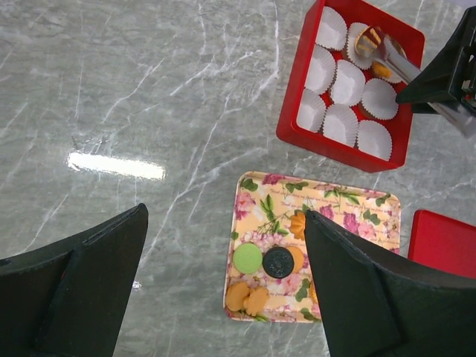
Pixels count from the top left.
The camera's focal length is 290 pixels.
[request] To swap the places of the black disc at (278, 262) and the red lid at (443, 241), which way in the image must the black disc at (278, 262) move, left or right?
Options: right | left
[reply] right
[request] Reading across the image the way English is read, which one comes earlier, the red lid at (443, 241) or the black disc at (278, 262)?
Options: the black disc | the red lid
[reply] the black disc
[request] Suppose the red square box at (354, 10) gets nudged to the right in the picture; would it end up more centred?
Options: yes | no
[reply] no
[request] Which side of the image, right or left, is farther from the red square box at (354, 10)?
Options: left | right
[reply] left
